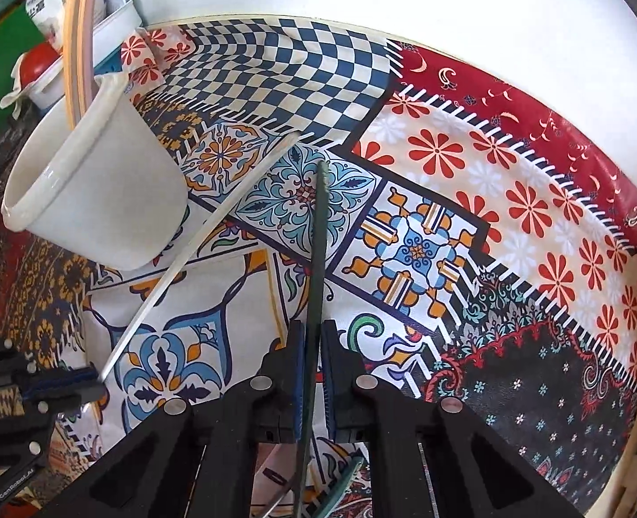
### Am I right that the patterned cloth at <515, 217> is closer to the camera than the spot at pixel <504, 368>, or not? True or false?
false

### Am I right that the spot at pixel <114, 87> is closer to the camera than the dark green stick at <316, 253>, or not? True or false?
true

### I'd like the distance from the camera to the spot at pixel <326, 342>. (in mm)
101 mm

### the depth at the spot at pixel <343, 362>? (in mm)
88 mm

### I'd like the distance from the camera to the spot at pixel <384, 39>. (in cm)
13.4 cm

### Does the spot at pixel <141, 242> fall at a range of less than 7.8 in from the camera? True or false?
true

